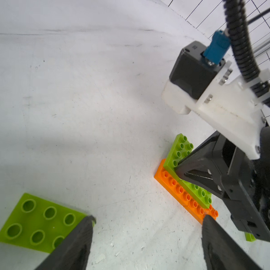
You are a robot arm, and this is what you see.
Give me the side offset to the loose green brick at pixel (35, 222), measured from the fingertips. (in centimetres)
left: 7.9 cm

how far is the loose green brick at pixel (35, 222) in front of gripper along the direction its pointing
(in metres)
0.012 m

